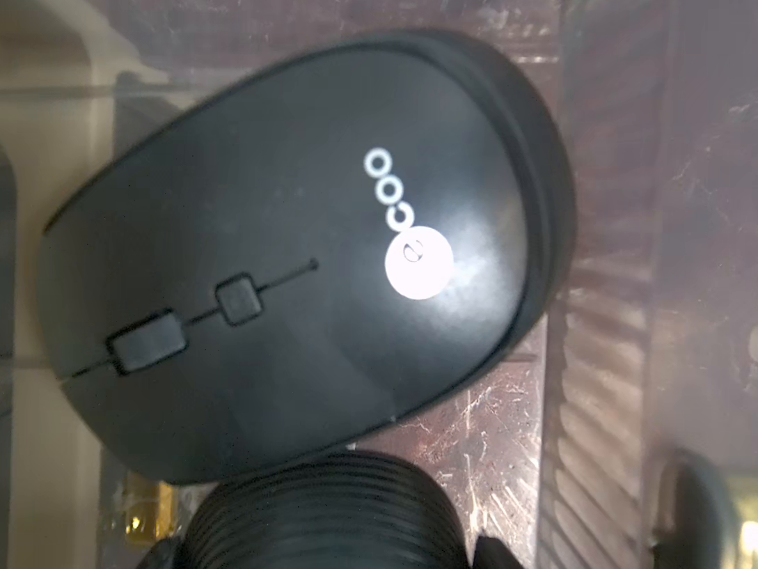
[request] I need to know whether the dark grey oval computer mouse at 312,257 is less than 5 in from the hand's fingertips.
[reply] yes
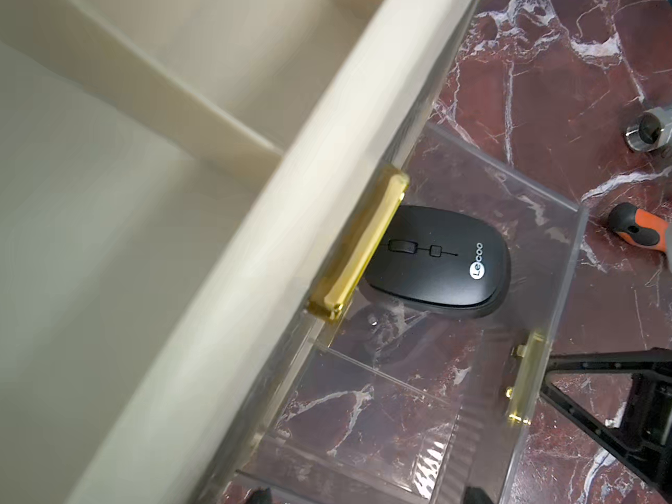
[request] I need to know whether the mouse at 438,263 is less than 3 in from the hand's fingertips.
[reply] no
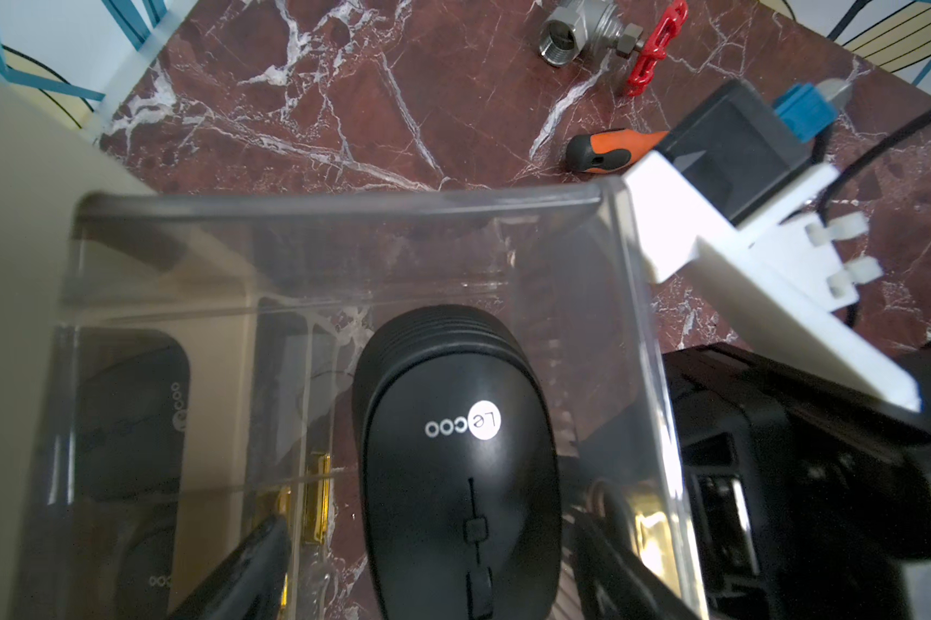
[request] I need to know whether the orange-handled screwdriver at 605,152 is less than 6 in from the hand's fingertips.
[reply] no
